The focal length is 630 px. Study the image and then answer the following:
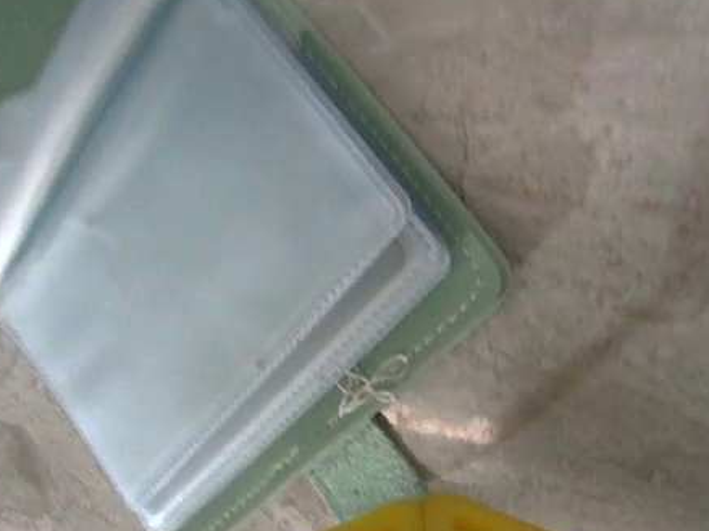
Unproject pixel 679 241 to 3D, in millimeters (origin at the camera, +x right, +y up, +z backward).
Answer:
(48, 4, -88)

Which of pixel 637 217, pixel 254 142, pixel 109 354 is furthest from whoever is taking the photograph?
pixel 109 354

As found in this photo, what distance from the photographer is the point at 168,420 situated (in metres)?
0.13

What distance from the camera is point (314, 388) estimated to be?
0.12 meters

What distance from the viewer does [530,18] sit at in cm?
9.5

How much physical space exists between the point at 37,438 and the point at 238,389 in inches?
3.26

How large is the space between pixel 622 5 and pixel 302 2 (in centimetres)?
5.5

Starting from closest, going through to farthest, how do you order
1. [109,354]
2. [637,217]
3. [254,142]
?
1. [637,217]
2. [254,142]
3. [109,354]

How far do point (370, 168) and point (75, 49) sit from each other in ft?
0.22

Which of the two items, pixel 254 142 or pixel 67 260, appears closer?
pixel 254 142

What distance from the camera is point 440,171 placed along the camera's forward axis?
10.6 cm

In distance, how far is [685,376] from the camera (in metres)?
0.09

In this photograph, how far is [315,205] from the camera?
11.3cm

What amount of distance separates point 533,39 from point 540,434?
6.4cm

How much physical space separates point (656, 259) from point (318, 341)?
5.9 cm

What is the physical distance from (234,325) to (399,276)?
35 mm

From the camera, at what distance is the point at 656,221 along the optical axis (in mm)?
89

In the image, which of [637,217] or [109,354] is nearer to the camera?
[637,217]

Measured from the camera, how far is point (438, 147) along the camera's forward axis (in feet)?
0.34

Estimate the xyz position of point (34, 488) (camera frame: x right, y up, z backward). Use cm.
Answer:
(-8.8, -6.2, -18.0)

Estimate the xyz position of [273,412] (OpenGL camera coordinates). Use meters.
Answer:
(-0.015, -0.028, -0.122)

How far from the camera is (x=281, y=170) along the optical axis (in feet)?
0.38
